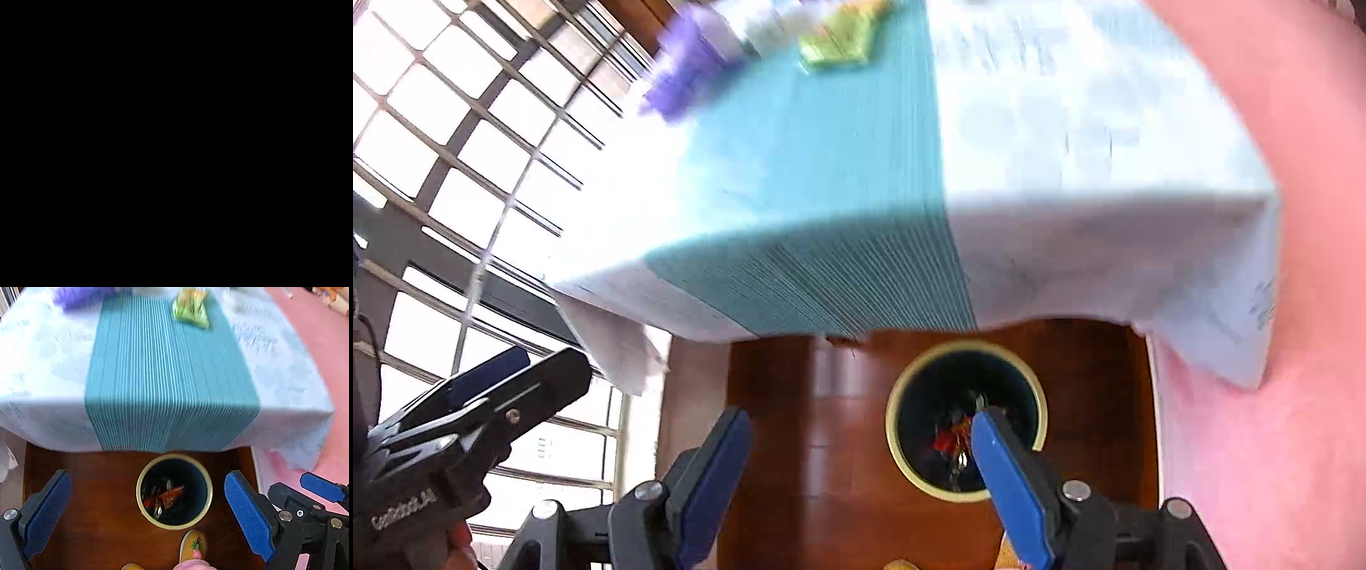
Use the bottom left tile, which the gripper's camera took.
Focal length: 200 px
<question>The point at (70, 325) or the green packet at (189, 308), farther from camera? Answer in a sentence.</question>
<answer>The green packet at (189, 308) is the farther one.</answer>
<question>Is it the table at (173, 378) or the point at (150, 496) that's farther from the camera? Answer in a sentence.</question>
<answer>The point at (150, 496) is deeper.</answer>
<question>Which has the larger depth value, the point at (23, 359) or the point at (131, 496)? Answer in a sentence.</question>
<answer>It would be the point at (131, 496).</answer>
<question>Quick one: depth of the point at (207, 417)? Tell me briefly.</question>
<answer>Somewhere near 27.1 cm.</answer>
<question>Depth estimate for the point at (88, 534), please. Tell me briefly.</question>
<answer>Estimated at 70.9 cm.</answer>
<question>Quick sanity check: the point at (149, 542) more than 40 cm out from the camera?</question>
<answer>yes</answer>
